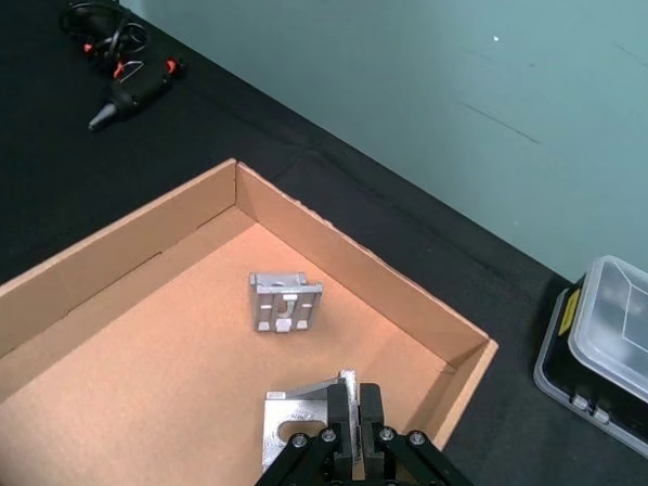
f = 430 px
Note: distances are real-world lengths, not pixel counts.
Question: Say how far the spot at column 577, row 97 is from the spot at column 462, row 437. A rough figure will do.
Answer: about 44 cm

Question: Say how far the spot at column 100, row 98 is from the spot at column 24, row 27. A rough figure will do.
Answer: about 14 cm

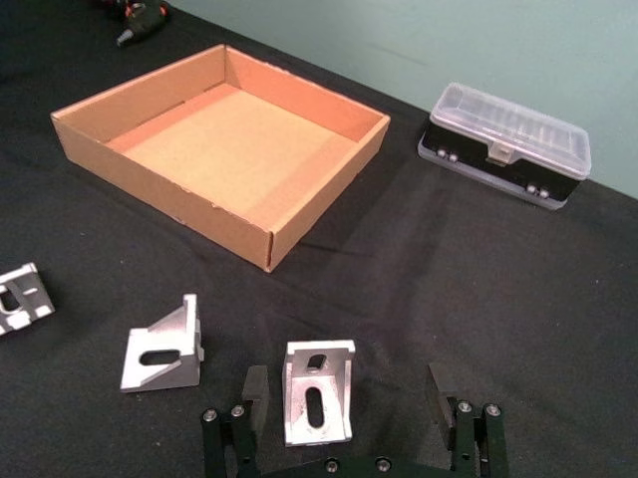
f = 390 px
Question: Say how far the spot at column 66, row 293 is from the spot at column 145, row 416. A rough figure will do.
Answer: about 10 cm

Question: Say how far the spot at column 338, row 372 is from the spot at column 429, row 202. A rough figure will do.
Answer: about 20 cm

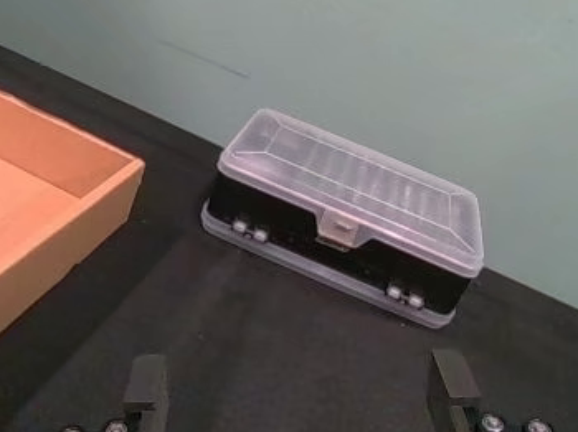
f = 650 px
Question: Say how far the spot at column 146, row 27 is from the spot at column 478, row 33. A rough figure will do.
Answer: about 37 cm

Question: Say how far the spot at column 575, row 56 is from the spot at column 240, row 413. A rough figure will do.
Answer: about 51 cm

